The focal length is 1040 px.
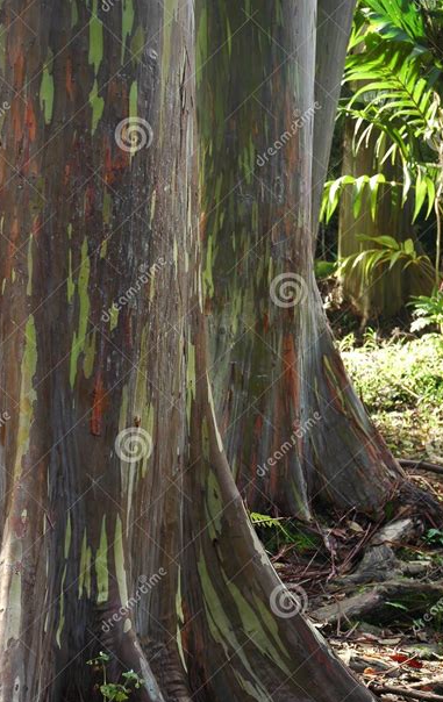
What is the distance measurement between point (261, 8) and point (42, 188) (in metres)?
2.73

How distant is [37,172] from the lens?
2764mm

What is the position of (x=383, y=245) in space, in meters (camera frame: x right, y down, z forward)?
(1.76, -1.14, 11.33)

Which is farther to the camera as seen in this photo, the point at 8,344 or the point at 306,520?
the point at 306,520

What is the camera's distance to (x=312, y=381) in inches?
224

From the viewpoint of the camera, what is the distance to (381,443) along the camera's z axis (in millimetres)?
5907

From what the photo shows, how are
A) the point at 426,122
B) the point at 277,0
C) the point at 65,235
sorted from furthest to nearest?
the point at 426,122 → the point at 277,0 → the point at 65,235

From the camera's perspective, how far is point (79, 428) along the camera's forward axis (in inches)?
110

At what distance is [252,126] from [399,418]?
148 inches

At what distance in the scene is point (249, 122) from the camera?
17.1ft

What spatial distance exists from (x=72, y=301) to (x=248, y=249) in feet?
8.68

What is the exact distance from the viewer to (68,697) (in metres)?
2.81

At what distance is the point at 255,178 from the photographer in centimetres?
526

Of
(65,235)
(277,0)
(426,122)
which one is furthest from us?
(426,122)

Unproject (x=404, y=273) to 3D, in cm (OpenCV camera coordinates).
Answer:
(205, -87, 1172)

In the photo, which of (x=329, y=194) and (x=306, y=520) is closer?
(x=306, y=520)

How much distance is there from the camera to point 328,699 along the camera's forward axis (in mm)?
3131

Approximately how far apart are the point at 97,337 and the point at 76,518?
492 mm

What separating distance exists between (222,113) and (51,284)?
8.75 feet

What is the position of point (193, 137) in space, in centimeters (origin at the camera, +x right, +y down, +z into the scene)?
(-9, -65, 319)

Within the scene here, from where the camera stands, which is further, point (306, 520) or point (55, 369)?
point (306, 520)

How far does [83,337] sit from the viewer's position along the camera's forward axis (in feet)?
9.14

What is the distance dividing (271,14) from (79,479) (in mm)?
3123
